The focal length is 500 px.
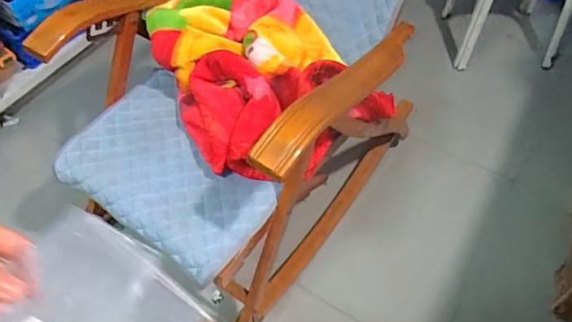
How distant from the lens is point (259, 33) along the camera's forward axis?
3.560 feet

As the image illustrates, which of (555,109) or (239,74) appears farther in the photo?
(555,109)

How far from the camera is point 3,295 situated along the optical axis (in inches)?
12.58

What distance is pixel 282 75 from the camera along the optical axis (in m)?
1.062

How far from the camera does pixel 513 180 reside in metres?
1.559

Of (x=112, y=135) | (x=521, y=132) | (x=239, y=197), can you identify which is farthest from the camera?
(x=521, y=132)

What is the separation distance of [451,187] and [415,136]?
20.1 centimetres

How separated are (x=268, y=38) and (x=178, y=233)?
460 mm

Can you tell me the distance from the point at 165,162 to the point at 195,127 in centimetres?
9.7

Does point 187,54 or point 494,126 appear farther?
point 494,126

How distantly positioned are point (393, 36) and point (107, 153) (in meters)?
0.649

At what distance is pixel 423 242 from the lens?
1672 mm

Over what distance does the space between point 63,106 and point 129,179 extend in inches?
29.53

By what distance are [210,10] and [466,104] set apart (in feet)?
3.072

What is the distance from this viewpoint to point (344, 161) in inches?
55.34

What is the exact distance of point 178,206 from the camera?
3.210 feet

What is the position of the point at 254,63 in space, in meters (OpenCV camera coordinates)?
(-0.068, -0.206, 1.059)

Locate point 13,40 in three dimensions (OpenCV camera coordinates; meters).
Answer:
(-0.836, -0.368, 1.505)

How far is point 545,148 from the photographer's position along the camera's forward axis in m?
1.547

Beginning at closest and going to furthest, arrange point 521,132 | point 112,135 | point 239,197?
1. point 239,197
2. point 112,135
3. point 521,132

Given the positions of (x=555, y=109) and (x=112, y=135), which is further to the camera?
(x=555, y=109)

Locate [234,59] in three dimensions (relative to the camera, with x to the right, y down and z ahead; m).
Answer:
(-0.108, -0.209, 1.031)

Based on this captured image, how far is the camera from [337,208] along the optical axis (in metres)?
1.356
